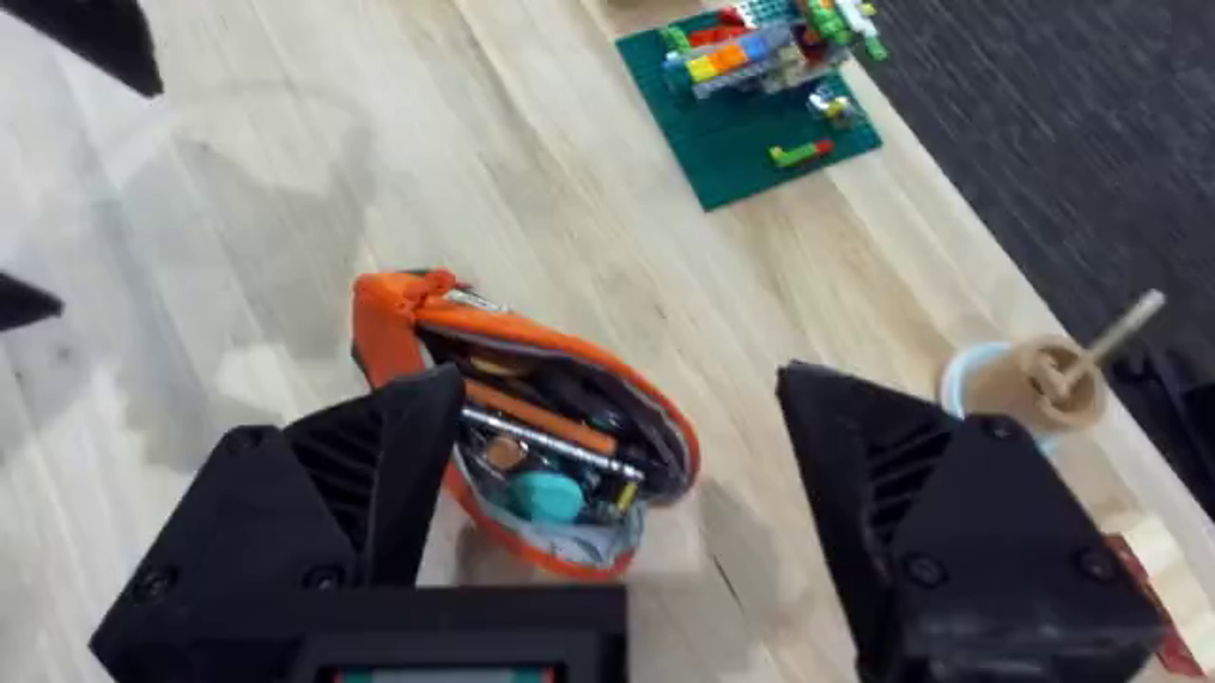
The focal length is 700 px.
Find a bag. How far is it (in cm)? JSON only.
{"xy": [424, 315], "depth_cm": 36.4}
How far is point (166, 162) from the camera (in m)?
0.479
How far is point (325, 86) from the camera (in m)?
0.511
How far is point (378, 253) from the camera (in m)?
0.475
